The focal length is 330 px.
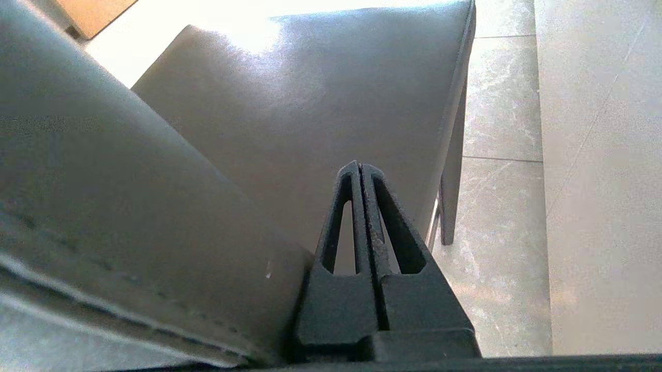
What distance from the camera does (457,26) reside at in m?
0.331

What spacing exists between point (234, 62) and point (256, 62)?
0.100 ft

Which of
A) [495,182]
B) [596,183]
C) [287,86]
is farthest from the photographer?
[495,182]

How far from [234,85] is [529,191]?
0.741m

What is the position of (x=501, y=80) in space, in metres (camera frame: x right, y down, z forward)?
(0.521, -0.334, 1.036)

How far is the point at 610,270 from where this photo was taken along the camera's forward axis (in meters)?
0.401

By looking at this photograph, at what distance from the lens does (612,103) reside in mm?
481

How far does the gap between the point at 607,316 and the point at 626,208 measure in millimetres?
129

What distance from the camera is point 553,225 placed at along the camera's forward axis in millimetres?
694

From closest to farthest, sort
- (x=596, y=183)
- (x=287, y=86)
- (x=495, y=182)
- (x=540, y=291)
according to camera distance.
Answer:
(x=287, y=86) < (x=596, y=183) < (x=540, y=291) < (x=495, y=182)

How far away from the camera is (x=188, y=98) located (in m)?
0.360

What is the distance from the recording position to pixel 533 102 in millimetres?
954

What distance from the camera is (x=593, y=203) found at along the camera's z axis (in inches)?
19.20

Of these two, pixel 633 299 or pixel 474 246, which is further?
pixel 474 246

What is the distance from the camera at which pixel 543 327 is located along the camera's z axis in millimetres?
640

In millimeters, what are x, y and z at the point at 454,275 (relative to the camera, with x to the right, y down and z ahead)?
(267, 195, 737)

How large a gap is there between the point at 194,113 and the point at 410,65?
22.1cm

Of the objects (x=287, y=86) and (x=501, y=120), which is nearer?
(x=287, y=86)

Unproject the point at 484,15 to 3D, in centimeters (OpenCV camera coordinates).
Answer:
(57.0, -65.5, 126.0)

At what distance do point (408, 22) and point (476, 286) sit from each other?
22.69 inches

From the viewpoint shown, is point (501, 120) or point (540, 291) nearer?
point (540, 291)

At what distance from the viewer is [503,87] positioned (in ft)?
3.332

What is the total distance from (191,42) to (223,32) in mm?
46
